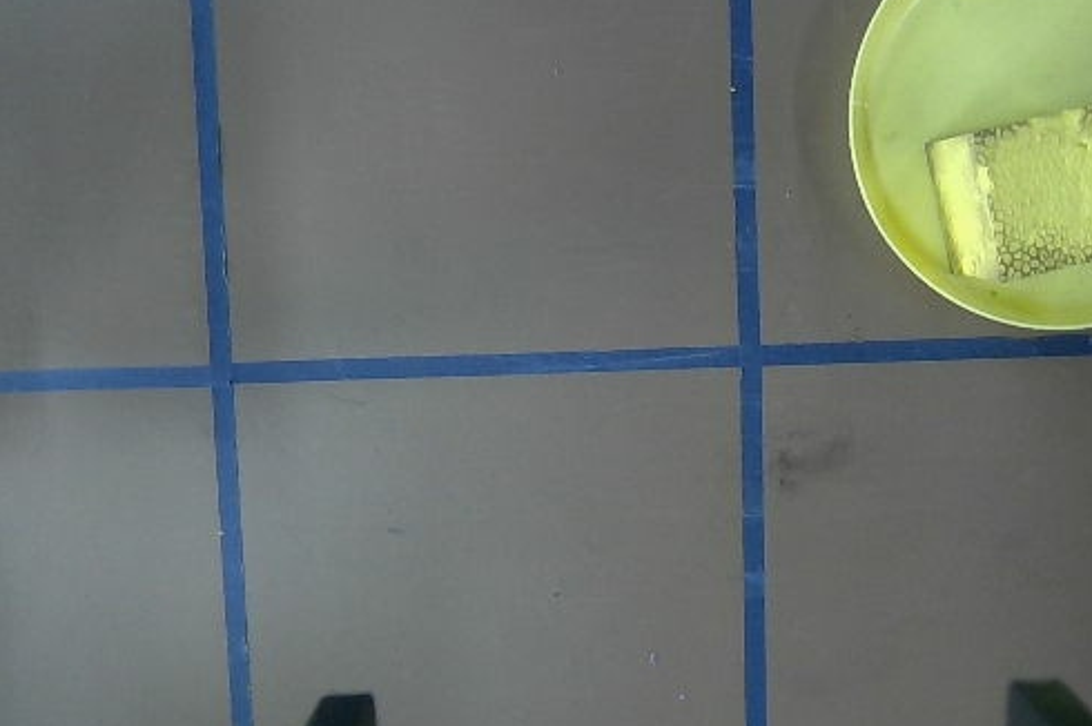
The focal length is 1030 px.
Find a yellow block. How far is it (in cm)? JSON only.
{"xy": [1039, 190], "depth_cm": 39.7}
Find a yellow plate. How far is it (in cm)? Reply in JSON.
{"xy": [937, 38], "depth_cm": 45.2}
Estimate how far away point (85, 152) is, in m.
0.47
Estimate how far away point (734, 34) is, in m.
0.46
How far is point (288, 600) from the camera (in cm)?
48.2
